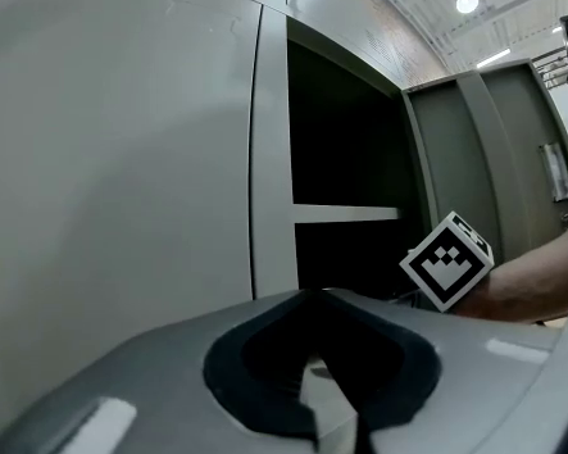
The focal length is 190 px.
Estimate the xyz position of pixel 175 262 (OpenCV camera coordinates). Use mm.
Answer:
(-55, 19, 94)

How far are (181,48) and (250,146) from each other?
0.090m

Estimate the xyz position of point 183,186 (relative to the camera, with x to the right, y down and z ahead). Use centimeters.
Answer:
(-5.4, -2.0, 9.9)

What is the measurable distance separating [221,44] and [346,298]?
0.196m

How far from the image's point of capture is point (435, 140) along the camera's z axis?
241mm

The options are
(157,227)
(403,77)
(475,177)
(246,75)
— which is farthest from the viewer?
(403,77)

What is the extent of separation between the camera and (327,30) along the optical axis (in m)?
0.174

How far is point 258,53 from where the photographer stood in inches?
5.01

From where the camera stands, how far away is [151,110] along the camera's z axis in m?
0.088

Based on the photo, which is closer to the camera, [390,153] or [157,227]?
[157,227]

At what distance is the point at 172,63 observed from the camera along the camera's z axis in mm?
91

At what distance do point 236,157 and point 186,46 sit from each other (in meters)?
0.093

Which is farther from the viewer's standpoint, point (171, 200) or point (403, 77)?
point (403, 77)

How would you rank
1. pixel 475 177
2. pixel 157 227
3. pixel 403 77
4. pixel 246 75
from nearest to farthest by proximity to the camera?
pixel 157 227 < pixel 246 75 < pixel 475 177 < pixel 403 77

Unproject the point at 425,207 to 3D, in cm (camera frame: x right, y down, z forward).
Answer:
(22.7, -2.5, 26.3)

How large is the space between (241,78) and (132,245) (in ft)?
0.424

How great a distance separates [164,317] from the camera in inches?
3.42

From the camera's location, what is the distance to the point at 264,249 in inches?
5.11

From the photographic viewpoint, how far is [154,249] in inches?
3.48

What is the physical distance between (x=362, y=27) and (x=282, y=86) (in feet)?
0.979

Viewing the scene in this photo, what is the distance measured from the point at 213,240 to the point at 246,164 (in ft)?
0.171

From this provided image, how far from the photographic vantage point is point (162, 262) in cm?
9.0

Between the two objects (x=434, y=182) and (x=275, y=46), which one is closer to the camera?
(x=275, y=46)
